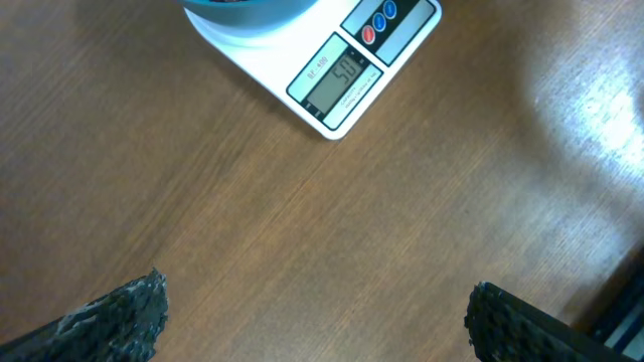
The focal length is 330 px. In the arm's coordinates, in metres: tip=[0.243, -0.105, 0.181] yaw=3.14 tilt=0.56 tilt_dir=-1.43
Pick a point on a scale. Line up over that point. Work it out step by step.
Scale: pixel (325, 58)
Where the gripper would land: (341, 241)
Offset right in the image ≈ -0.013 m
Offset up in the image ≈ 0.156 m
Image right, in the arm's axes = (cos(yaw), sin(yaw)) = (cos(3.14), sin(3.14)) = (-1.000, 0.002)
Image up, in the arm's axes = (-sin(yaw), cos(yaw)) = (-0.002, -1.000)
Move = offset right · image right + offset up · image up = -0.013 · (-1.000, 0.002) + 0.156 · (-0.002, -1.000) = (0.013, -0.156) m
Goal = tip + move = (0.243, -0.105) + (0.013, -0.156) = (0.256, -0.261) m
Length of the move = √(0.013² + (-0.156)²) = 0.157 m
Lined up to begin with (within 0.02 m)? 0.157 ≥ 0.02, so no
